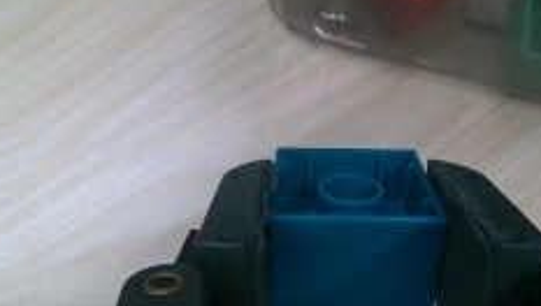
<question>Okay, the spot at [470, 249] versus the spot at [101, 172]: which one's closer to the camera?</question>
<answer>the spot at [470, 249]</answer>
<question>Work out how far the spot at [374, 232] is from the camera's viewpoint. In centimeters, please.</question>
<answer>roughly 9.0 cm</answer>
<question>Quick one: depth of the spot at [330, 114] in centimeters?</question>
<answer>roughly 17.3 cm</answer>
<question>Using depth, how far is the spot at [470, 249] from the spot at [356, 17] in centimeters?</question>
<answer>roughly 11.5 cm</answer>
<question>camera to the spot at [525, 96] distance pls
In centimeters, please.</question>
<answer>roughly 16.8 cm</answer>
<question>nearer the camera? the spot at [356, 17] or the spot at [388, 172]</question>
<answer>the spot at [388, 172]</answer>
